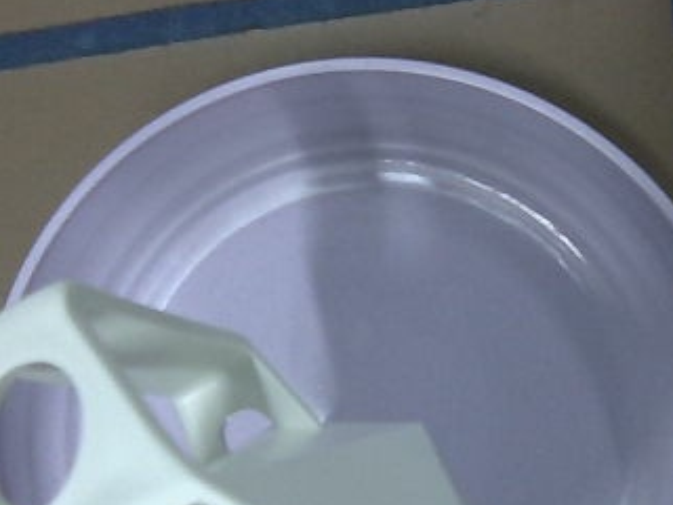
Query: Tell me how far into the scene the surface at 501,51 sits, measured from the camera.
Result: 0.263 meters.
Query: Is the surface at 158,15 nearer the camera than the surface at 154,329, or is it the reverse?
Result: The surface at 154,329.
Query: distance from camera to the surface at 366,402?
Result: 0.266 meters.
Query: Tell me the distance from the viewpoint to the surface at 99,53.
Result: 0.282 meters.
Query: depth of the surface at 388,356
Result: 0.266 meters.
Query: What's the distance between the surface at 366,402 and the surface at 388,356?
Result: 0.014 meters.
